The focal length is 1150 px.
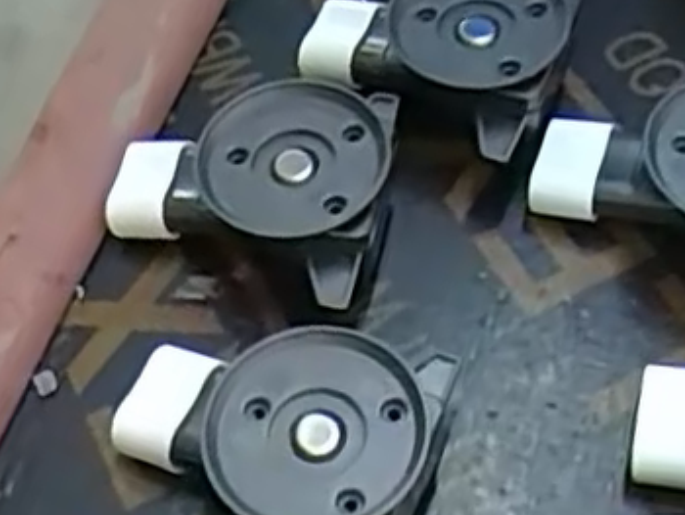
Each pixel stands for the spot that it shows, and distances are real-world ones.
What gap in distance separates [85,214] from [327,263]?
64mm

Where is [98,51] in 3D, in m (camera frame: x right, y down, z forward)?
(-0.063, -0.053, 0.296)

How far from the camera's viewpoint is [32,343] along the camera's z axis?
257 mm

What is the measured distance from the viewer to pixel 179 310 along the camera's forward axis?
0.264 m

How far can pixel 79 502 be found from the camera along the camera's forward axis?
9.45 inches

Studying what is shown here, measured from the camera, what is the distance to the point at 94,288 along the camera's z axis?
0.267 m

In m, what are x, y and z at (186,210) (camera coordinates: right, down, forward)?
(-0.035, -0.011, 0.261)

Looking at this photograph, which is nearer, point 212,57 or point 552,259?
point 552,259

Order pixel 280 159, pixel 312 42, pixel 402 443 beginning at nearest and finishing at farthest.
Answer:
pixel 402 443, pixel 280 159, pixel 312 42

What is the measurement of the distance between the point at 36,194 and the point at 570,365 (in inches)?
5.16

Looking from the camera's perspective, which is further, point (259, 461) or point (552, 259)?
point (552, 259)

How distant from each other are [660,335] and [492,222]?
0.047m

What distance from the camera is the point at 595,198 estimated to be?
0.862 ft

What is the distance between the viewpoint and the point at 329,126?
0.834 feet

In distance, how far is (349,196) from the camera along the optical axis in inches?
9.67

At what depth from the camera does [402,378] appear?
0.220 m

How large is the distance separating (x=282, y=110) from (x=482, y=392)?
0.077m

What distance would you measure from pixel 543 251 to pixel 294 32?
0.091 metres

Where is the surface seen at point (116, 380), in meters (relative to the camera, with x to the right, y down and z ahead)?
(-0.049, 0.027, 0.250)

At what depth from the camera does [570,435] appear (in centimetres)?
24.5

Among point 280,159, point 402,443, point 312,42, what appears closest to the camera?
point 402,443

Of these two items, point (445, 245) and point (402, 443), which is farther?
point (445, 245)

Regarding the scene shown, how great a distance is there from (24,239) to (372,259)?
81 mm
